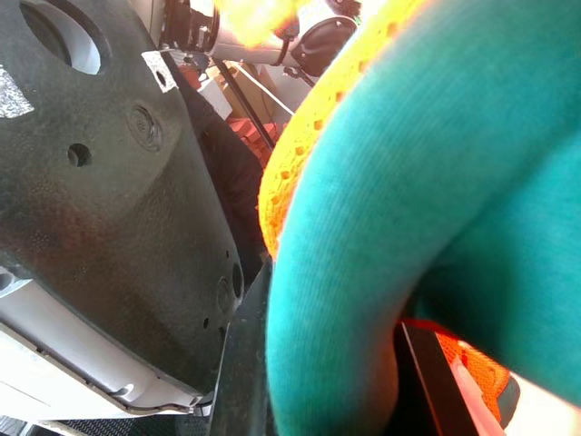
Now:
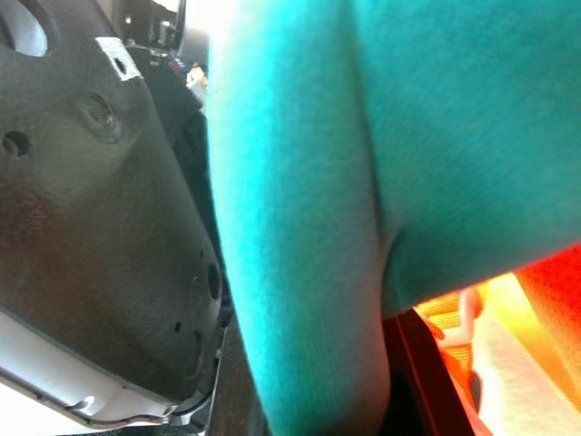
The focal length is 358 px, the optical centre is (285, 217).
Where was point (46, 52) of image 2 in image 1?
[100, 69]
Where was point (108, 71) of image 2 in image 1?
[151, 84]
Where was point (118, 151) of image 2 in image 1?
[159, 159]
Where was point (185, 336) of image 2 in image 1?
[212, 332]
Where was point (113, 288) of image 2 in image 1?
[152, 286]
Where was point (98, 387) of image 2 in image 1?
[137, 376]
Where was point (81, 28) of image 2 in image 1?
[128, 45]
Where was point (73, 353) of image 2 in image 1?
[119, 344]
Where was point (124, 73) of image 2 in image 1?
[164, 85]
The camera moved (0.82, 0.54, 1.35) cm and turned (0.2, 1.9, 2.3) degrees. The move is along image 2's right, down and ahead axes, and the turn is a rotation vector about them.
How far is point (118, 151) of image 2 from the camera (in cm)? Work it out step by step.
In image 1: (159, 159)
Lens distortion: small
With the camera's turn undone = (159, 159) rotated by (-0.2, -1.9, -2.3) degrees = (143, 165)
Shift in x = 143 - 118 = 25 px
Pixels from centre = 143 - 285 = -142 px
Depth = (focal length · move right - pixels from centre · move ahead) / shift = (358 · 0.82 - (-142) · 1.35) / 25 = (293.56 - (-191.7)) / 25 = 485.26 / 25 = 19.4 cm
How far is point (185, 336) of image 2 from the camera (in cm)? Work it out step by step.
In image 1: (212, 332)
Lens distortion: small
With the camera's turn undone = (212, 332) rotated by (-0.2, -1.9, -2.3) degrees = (204, 337)
Shift in x = 204 - 185 = 19 px
Pixels from centre = 204 - 285 = -81 px
Depth = (focal length · move right - pixels from centre · move ahead) / shift = (358 · 0.82 - (-81) · 1.35) / 19 = (293.56 - (-109.35)) / 19 = 402.91 / 19 = 21.2 cm
